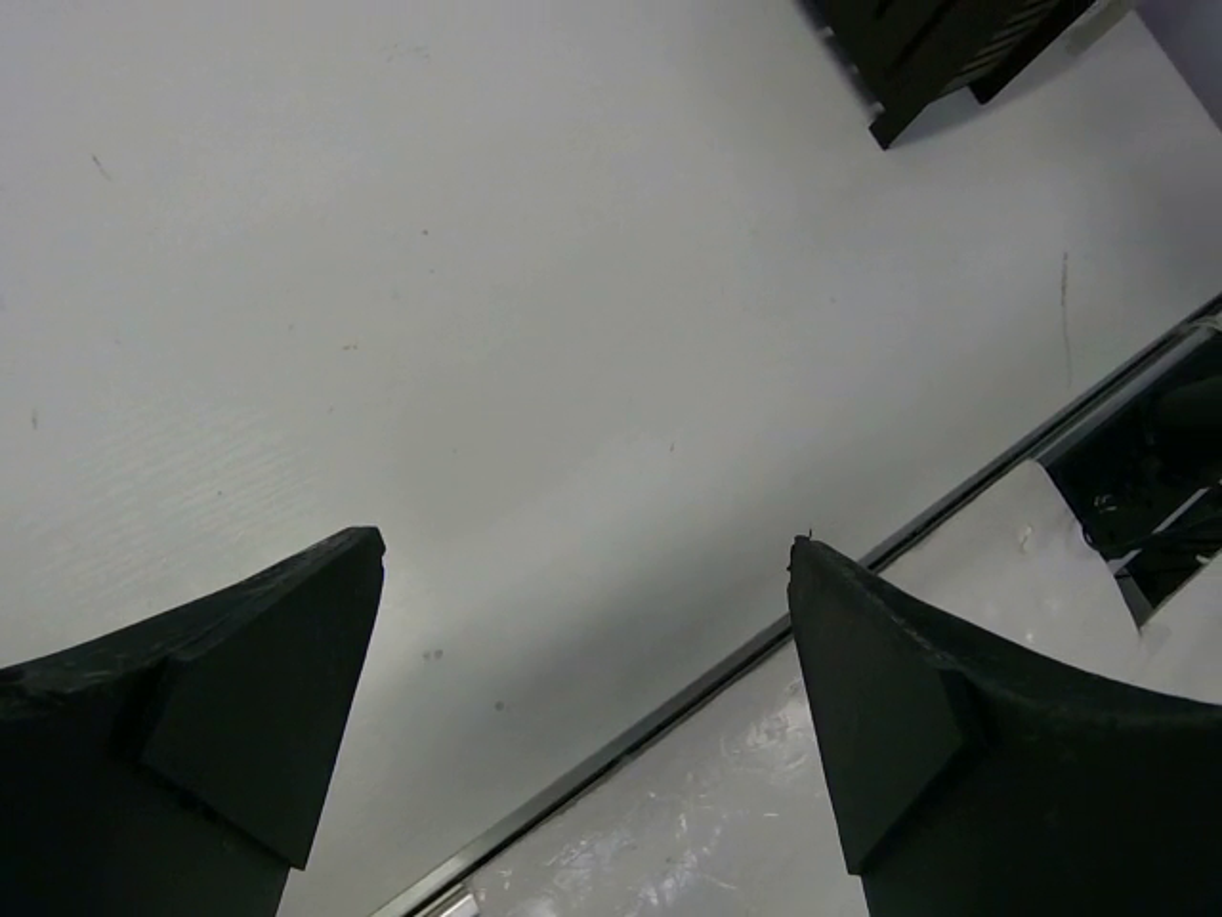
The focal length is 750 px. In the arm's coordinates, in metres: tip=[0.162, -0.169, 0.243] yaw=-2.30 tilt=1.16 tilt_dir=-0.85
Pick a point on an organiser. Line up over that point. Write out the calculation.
Organiser: pixel (936, 48)
Going straight down, the gripper lands at: (478, 620)
Offset right in the picture ≈ 0.238 m
Offset up in the picture ≈ 0.324 m
Picture right, in the arm's axes = (cos(yaw), sin(yaw)) = (cos(-2.30), sin(-2.30)) = (-0.666, -0.746)
Picture up, in the arm's axes = (-sin(yaw), cos(yaw)) = (0.746, -0.666)
Move = offset right × picture right + offset up × picture up = 0.238 × (-0.666, -0.746) + 0.324 × (0.746, -0.666) = (0.083, -0.393) m
New position = tip + move = (0.162, -0.169) + (0.083, -0.393) = (0.245, -0.562) m
Distance to move = √(0.083² + (-0.393)²) = 0.402 m
Lined up before the move (within 0.02 m)? 0.402 ≥ 0.02, so no
